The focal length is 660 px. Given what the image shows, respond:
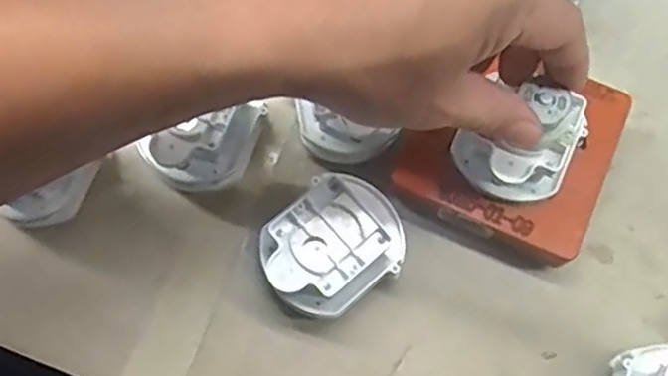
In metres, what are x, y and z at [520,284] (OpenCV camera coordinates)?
(0.098, 0.051, 0.347)

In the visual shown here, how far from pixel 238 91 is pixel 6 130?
80 mm

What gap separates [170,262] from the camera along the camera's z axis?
353 mm

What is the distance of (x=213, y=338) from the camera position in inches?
13.41

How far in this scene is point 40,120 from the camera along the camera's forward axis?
0.224 metres

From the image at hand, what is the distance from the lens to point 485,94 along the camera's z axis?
0.269 metres

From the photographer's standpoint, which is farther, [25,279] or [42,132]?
[25,279]

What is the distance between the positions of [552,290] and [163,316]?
205 millimetres

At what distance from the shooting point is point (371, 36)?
0.221m

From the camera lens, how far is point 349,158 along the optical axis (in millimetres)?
350

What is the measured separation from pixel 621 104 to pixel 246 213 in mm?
211

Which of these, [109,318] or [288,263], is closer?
[288,263]

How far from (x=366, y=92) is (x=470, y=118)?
56 millimetres

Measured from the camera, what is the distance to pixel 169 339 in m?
0.340

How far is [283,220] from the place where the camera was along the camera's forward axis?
309 mm

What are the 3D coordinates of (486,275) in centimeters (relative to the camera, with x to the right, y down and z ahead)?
(8.1, 4.6, 34.8)

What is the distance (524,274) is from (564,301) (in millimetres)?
25

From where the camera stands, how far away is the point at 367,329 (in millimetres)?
343

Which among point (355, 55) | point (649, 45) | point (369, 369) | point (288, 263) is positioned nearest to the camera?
point (355, 55)

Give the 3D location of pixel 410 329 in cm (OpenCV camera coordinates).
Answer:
(3.9, 7.3, 34.0)

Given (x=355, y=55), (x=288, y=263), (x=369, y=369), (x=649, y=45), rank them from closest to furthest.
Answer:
1. (x=355, y=55)
2. (x=288, y=263)
3. (x=369, y=369)
4. (x=649, y=45)

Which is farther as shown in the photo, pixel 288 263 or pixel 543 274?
pixel 543 274

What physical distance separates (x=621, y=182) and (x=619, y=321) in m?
0.076
